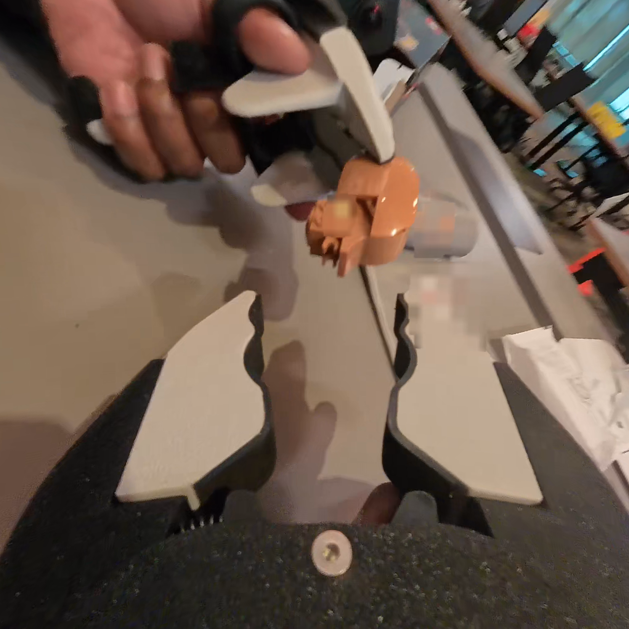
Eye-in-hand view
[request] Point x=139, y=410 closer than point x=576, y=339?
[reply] Yes
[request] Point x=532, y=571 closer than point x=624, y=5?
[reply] Yes
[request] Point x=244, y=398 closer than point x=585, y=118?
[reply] Yes
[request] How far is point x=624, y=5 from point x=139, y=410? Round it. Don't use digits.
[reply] Seven hundred eighty-eight centimetres
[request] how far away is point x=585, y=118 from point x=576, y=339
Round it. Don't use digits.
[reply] Four hundred fifty-four centimetres
